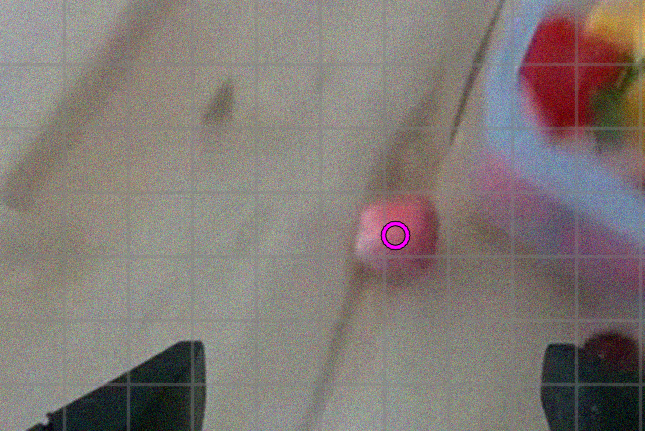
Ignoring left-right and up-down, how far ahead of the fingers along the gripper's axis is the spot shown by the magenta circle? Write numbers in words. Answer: ten centimetres
